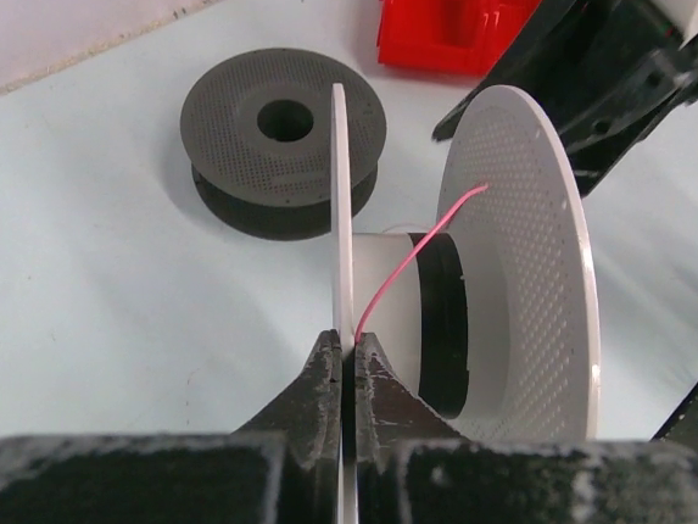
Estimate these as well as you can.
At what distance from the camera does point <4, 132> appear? ~56.2 cm
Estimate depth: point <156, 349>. ~46.7 cm
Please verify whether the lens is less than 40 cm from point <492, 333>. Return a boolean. True
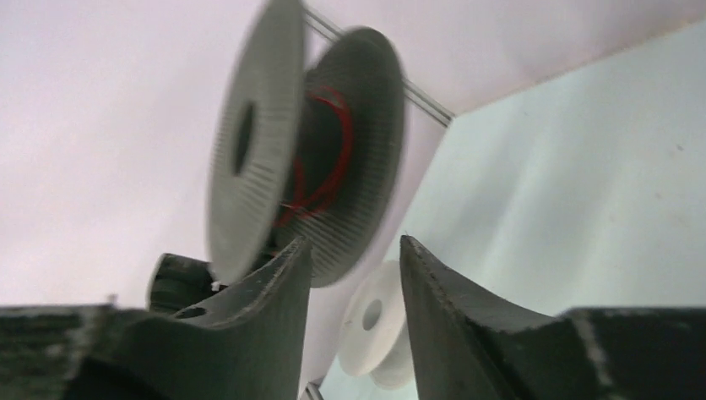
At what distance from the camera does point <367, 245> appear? ~21.2 cm
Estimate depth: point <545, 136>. ~56.4 cm
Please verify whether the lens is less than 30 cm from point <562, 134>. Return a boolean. False
